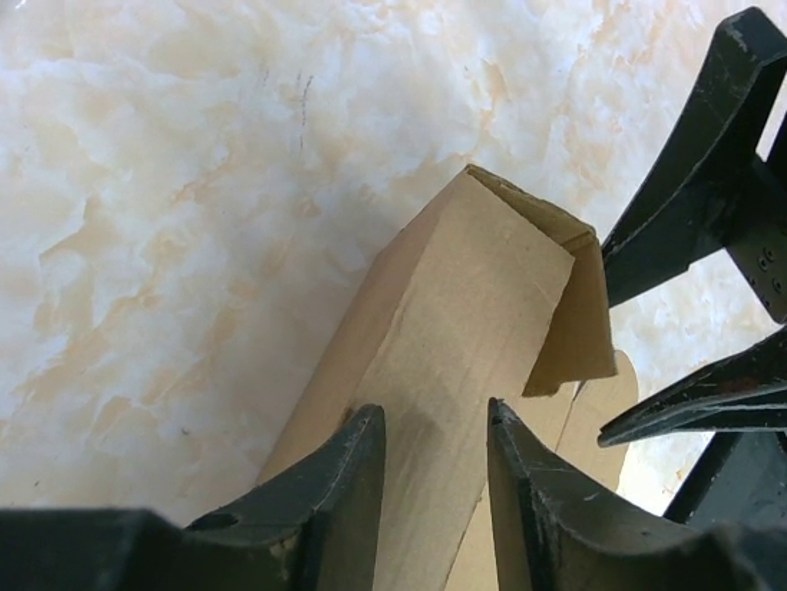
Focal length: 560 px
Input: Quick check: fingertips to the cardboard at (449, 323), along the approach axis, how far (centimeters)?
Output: About 3.0 cm.
